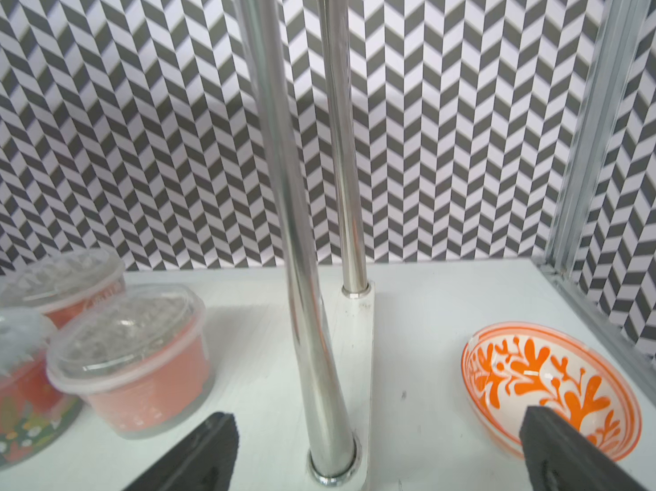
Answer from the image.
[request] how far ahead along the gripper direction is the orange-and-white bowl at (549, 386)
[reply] Close to 120 millimeters.
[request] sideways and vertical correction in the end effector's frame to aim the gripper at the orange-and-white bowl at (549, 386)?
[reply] You'd move 157 millimeters to the right and 126 millimeters down.
